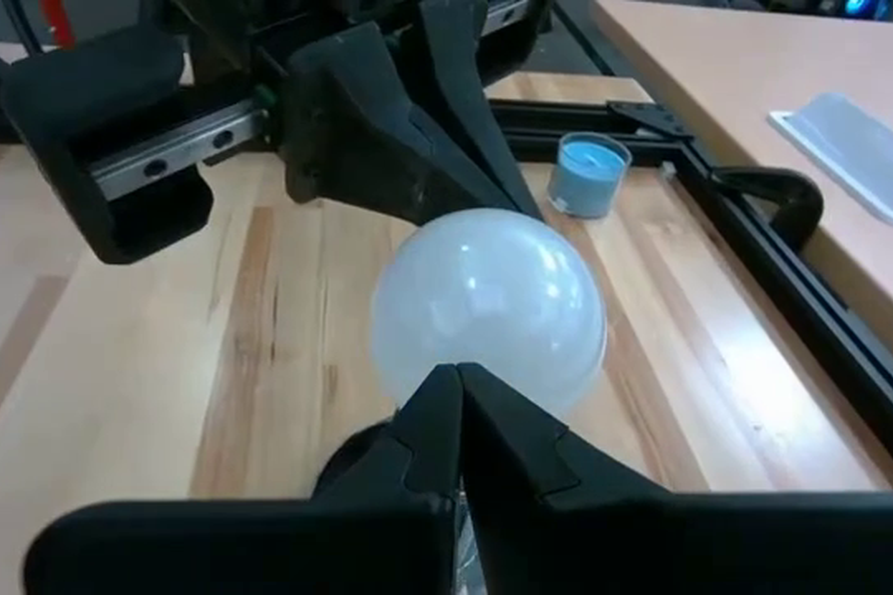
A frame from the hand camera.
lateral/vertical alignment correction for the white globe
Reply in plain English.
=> 0.5 centimeters to the right and 1.2 centimeters up in the end effector's frame.
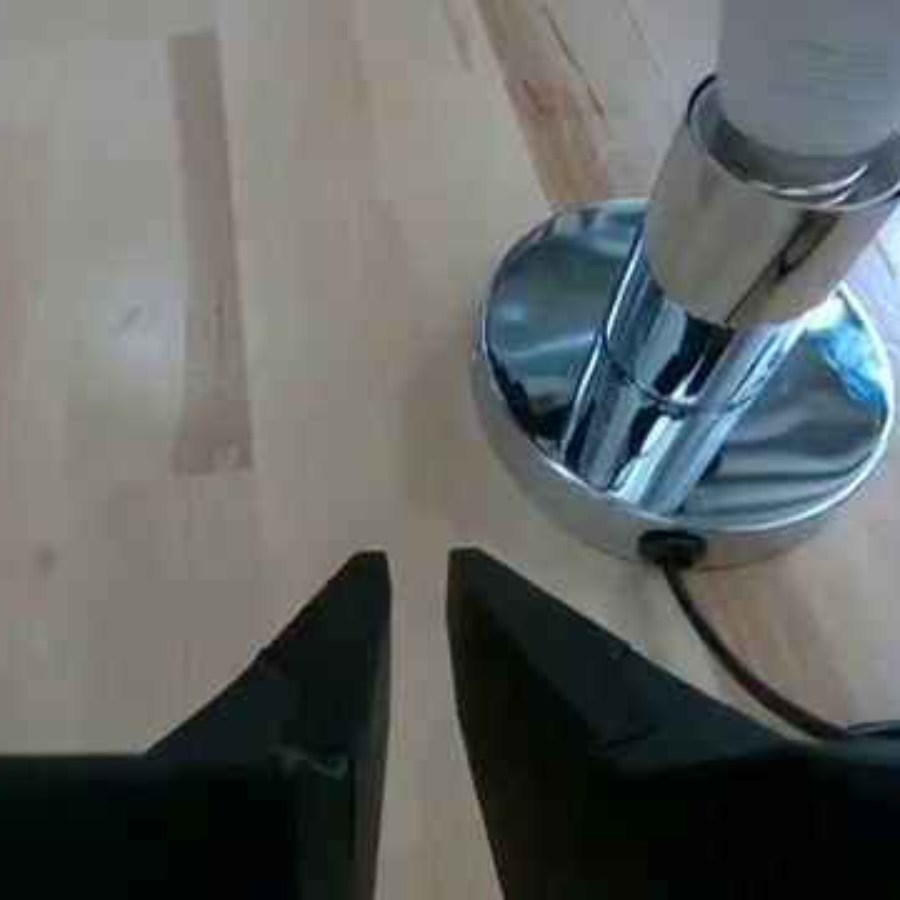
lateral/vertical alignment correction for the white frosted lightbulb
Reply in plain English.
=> 5.3 centimeters to the right and 6.5 centimeters up in the end effector's frame.
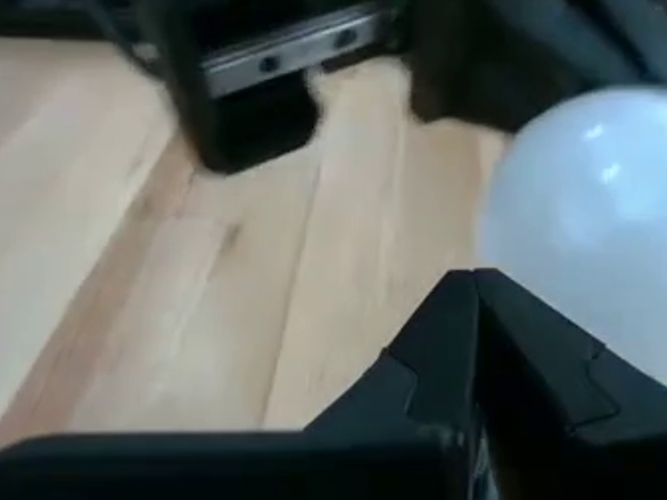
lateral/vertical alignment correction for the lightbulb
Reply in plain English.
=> 2.7 centimeters to the right and 0.9 centimeters up in the end effector's frame.
